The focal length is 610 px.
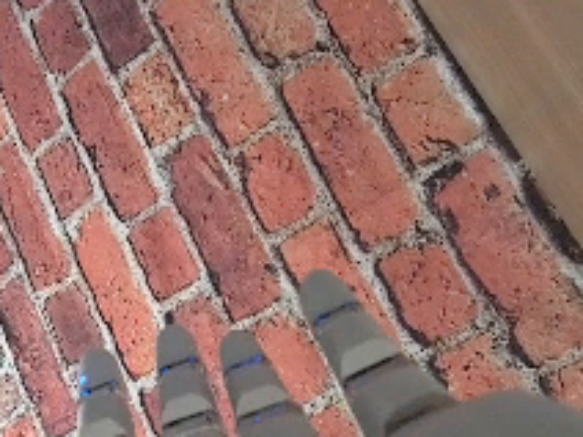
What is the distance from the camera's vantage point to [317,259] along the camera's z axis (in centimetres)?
64.2

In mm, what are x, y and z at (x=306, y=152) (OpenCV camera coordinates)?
(7, -58, 660)

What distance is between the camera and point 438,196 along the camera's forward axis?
2.092ft

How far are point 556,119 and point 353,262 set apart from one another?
19.7 cm

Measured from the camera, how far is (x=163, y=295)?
66.2cm

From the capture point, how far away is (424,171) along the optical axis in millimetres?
643

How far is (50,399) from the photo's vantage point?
673mm

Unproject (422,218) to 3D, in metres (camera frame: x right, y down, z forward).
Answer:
(0.110, 0.004, 0.637)

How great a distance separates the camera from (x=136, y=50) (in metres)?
0.707

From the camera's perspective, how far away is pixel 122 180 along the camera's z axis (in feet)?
2.259

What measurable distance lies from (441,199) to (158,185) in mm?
276

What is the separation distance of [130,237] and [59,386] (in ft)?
0.610

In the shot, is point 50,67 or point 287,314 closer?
point 287,314

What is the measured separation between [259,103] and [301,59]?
0.172 ft

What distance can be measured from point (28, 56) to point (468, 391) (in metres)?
0.590

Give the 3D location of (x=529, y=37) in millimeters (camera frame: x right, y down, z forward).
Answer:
(138, -100, 480)

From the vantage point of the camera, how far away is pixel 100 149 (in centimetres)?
69.9

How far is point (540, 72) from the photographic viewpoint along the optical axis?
0.497 metres

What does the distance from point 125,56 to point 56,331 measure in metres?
0.301
